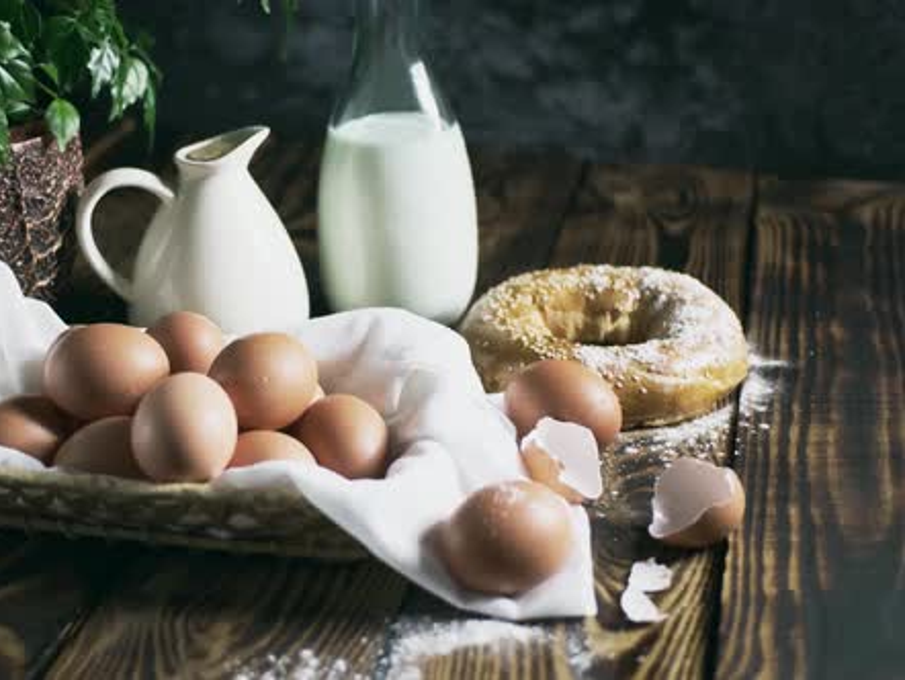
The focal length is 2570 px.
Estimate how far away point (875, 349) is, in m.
1.36
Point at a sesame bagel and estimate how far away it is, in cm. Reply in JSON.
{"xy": [615, 336], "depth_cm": 138.0}
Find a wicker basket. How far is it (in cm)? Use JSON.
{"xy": [103, 504], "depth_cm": 112.9}
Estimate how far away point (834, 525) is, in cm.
116.9
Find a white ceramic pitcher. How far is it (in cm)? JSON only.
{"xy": [205, 242], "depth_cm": 132.4}
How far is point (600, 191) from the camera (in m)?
1.63
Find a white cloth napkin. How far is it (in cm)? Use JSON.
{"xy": [359, 353], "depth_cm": 123.6}
